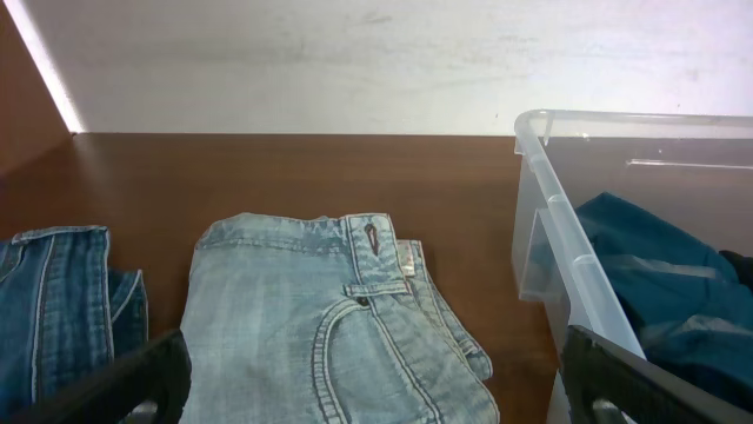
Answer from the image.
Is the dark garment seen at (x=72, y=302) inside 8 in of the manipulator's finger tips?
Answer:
Nope.
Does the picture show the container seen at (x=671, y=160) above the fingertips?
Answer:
Yep.
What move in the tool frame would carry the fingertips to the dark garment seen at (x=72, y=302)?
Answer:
Left: 8.3 in, down: 3.9 in, forward: 5.4 in.
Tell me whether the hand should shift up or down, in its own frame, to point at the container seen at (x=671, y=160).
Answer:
Down.
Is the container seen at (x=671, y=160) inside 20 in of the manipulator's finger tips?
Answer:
Yep.
